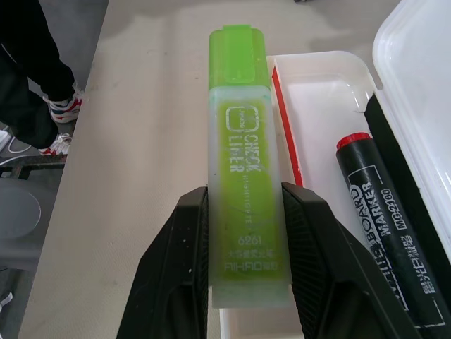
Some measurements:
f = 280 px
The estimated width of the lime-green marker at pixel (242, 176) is 2.3 centimetres.
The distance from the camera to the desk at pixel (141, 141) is 16.7 centimetres.
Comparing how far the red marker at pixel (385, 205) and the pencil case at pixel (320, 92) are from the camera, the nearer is the red marker.
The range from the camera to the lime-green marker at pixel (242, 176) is 8.9 centimetres.
